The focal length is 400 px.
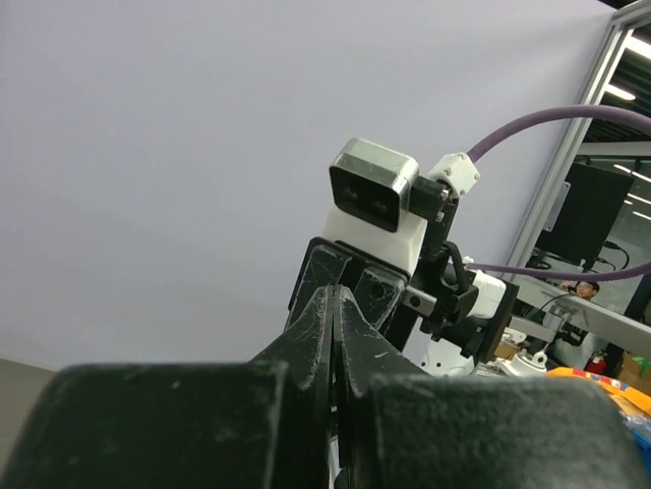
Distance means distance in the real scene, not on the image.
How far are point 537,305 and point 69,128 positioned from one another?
1.048 m

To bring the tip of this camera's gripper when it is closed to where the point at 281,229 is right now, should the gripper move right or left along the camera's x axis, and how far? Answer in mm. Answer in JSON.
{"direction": "left", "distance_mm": 94}

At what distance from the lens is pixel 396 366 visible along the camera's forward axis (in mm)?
35

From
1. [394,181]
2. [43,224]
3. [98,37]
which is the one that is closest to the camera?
[394,181]

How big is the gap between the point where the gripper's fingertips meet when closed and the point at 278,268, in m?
0.623

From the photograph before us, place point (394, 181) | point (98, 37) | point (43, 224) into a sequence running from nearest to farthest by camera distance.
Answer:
point (394, 181) < point (98, 37) < point (43, 224)

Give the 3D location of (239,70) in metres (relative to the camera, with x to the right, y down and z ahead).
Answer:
(-0.156, -0.299, 0.679)

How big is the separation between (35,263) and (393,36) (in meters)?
0.759

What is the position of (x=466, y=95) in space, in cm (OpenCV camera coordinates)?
(25.1, -27.7, 73.2)

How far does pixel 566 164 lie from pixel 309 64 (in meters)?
0.526

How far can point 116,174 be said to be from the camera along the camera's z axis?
69.4cm

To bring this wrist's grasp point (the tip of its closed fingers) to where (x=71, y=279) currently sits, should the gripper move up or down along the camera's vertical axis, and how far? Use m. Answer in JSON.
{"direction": "down", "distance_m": 0.044}

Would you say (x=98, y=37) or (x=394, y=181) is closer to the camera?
(x=394, y=181)

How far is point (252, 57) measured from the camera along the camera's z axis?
2.219ft

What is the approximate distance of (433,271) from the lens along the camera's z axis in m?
0.329

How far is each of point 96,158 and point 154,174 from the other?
0.326 feet

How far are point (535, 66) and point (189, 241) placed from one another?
722 mm

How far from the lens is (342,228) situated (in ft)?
0.743

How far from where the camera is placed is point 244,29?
66.4 centimetres

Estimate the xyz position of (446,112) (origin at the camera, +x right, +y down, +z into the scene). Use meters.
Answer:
(0.214, -0.246, 0.735)

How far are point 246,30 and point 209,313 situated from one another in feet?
1.680

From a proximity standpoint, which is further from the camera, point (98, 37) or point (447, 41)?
point (447, 41)

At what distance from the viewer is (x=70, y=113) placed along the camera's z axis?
0.663 metres

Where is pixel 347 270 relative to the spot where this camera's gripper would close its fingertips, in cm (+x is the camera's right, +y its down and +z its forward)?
(0.8, -0.6, 6.5)

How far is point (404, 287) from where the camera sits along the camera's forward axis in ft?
0.684

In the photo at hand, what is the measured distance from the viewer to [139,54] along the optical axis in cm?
65.5

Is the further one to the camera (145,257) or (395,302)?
(145,257)
